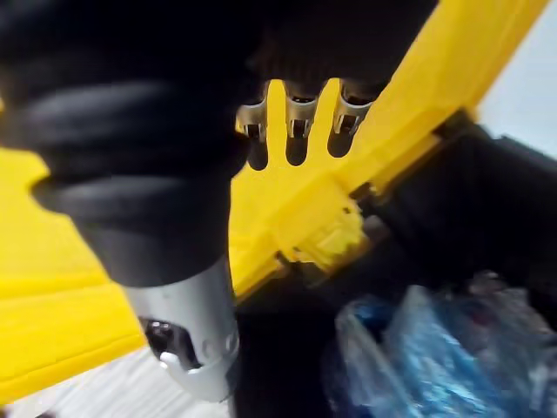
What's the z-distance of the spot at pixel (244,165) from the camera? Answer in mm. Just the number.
73
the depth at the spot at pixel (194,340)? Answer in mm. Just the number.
87
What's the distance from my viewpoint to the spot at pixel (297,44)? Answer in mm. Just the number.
64
